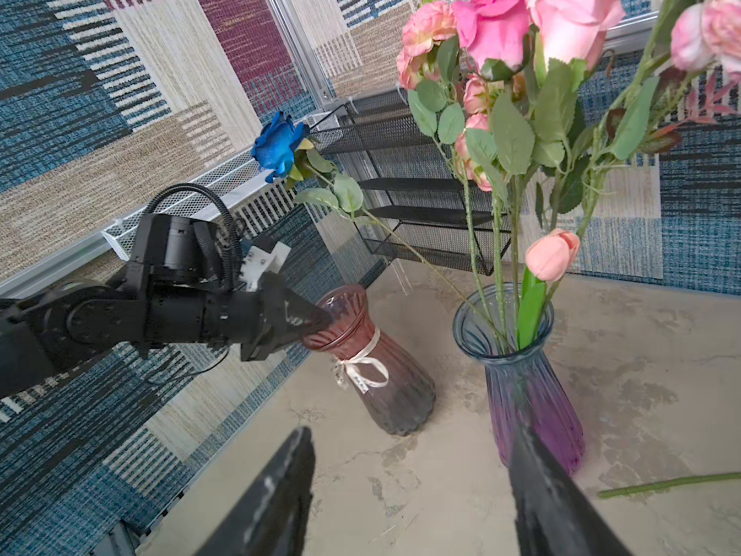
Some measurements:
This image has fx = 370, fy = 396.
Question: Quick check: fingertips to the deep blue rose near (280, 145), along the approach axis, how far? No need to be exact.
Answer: The deep blue rose near (280, 145) is 13 in ahead.

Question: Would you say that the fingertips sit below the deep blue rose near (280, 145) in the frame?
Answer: Yes.

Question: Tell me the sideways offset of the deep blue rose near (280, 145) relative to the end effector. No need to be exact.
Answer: Roughly 5 in left for the deep blue rose near (280, 145).

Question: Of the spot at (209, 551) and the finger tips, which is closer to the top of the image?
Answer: The finger tips are closer to the top edge than the spot at (209, 551).

